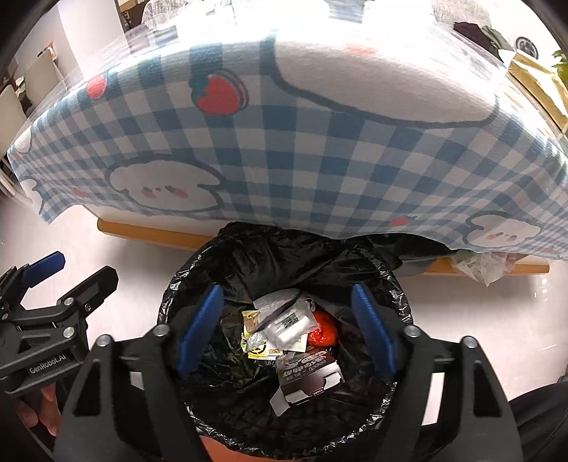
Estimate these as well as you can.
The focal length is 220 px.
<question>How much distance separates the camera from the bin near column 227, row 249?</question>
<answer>The estimated depth of the bin near column 227, row 249 from the camera is 0.250 m.</answer>
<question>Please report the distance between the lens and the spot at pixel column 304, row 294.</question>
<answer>In this image, the depth of the spot at pixel column 304, row 294 is roughly 0.393 m.</answer>
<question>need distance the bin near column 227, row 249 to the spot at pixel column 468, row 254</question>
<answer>distance from the bin near column 227, row 249 to the spot at pixel column 468, row 254 is roughly 0.376 m</answer>
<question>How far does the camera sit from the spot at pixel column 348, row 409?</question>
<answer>The z-distance from the camera to the spot at pixel column 348, row 409 is 0.191 m.</answer>
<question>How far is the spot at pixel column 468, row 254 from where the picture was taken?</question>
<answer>The camera depth at the spot at pixel column 468, row 254 is 0.277 m.</answer>
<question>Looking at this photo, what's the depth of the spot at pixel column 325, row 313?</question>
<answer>Looking through the camera, the spot at pixel column 325, row 313 is about 0.394 m away.</answer>
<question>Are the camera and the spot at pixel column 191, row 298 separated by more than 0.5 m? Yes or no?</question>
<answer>no</answer>
